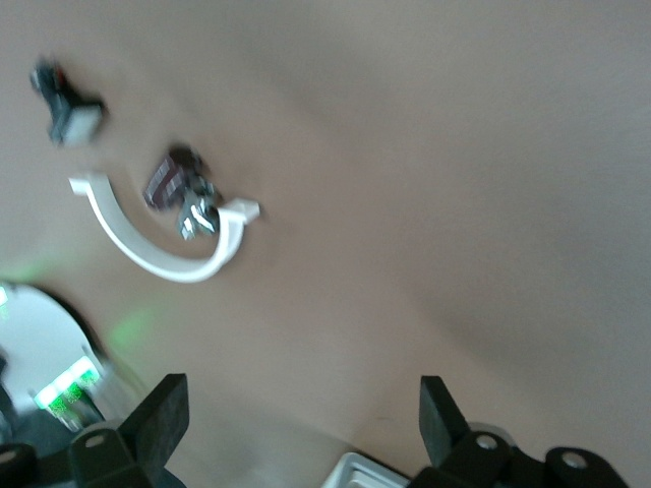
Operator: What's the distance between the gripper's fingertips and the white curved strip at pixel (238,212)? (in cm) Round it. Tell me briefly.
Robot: The separation between the fingertips and the white curved strip at pixel (238,212) measures 20 centimeters.
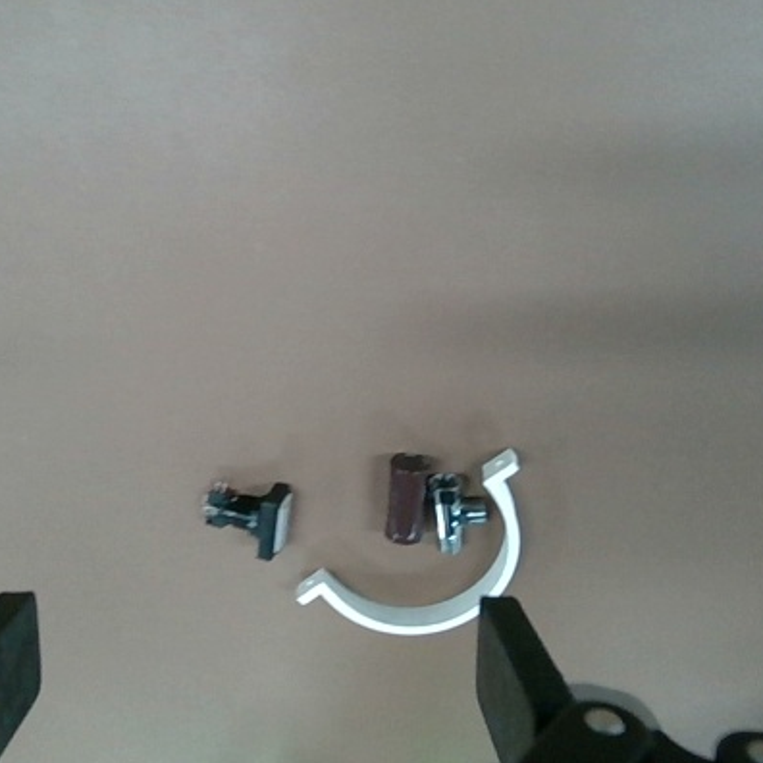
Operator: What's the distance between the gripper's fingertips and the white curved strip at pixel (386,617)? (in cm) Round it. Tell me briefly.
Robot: The separation between the fingertips and the white curved strip at pixel (386,617) measures 45 centimeters.
